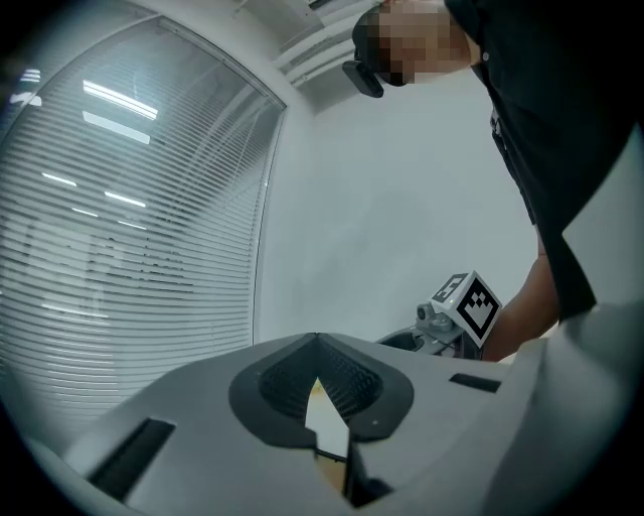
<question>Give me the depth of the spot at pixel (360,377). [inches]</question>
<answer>around 2.5 in</answer>
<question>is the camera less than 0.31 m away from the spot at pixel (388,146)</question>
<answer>nope</answer>
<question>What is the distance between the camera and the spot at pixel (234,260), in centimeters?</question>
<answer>around 54.2 cm</answer>
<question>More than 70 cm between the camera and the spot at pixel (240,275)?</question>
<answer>nope</answer>
